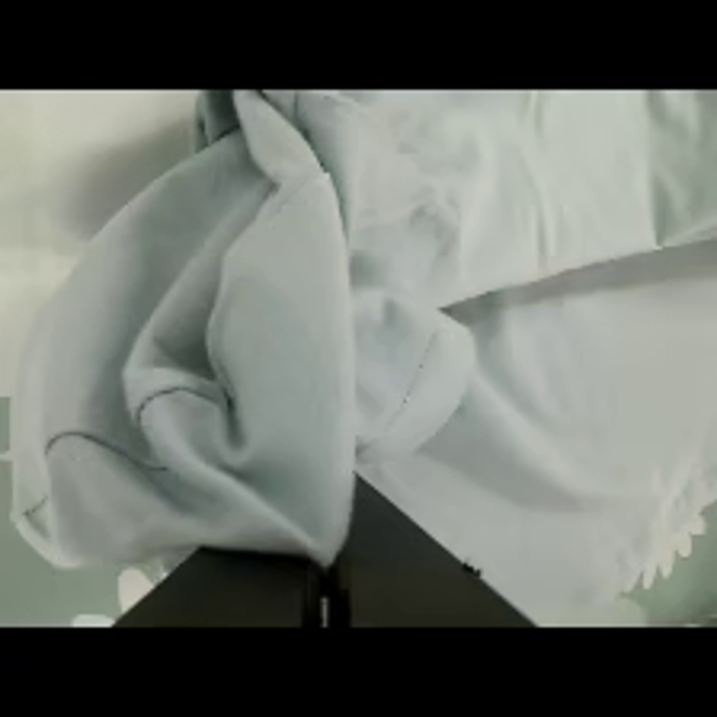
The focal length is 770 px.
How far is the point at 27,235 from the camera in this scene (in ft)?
0.779

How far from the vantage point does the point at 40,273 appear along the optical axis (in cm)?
24.3

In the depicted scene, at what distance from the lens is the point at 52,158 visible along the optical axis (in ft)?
0.774

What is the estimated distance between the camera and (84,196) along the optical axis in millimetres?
244

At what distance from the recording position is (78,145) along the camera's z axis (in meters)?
0.239

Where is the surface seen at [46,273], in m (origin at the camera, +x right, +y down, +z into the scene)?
(-0.091, -0.031, 0.243)

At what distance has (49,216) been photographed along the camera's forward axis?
24.0 cm

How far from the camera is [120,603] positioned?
0.287 meters

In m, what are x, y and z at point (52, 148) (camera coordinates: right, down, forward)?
(-0.086, -0.068, 0.235)

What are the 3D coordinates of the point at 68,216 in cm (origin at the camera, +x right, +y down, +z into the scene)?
(-8.4, -4.9, 24.3)

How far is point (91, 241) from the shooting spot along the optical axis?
0.249 meters

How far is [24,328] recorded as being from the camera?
0.244 metres
